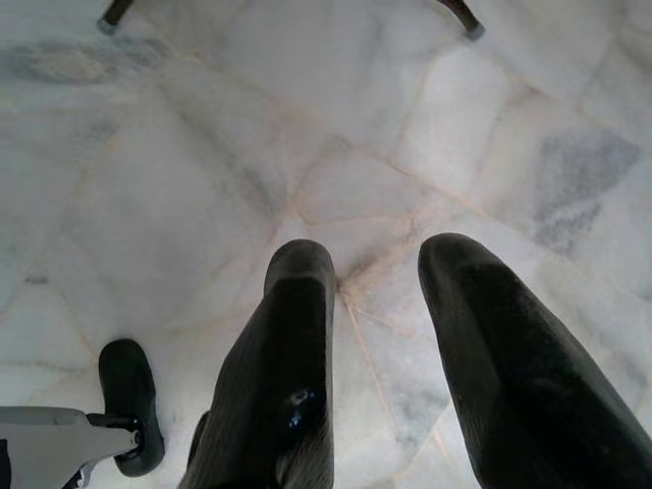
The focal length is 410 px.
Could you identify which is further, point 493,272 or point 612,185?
point 612,185

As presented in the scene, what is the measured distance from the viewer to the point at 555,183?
70.6 cm

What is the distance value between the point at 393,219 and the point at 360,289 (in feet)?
0.422

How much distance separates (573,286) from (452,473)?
14.40 inches

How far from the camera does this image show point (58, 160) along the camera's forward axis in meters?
0.653

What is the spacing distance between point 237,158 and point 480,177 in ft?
1.341

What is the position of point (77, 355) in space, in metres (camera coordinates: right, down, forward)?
(-0.384, 0.178, 0.630)

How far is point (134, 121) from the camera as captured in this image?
2.185 feet

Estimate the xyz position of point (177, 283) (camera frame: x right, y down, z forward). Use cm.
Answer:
(-23.4, 6.9, 64.6)

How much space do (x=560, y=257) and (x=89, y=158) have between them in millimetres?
798

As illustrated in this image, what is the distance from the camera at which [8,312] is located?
63.1cm

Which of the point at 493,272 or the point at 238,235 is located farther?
the point at 238,235

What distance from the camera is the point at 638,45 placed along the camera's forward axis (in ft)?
2.569

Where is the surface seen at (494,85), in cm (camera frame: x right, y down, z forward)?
(29.8, -27.3, 72.0)

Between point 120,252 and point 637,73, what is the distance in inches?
38.25

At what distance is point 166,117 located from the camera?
67.0 centimetres

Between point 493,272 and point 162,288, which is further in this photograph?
point 162,288

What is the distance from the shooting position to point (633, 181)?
719 millimetres

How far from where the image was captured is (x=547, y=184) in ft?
2.312

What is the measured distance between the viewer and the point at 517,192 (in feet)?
2.292

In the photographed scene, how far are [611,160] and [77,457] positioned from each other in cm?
89.8
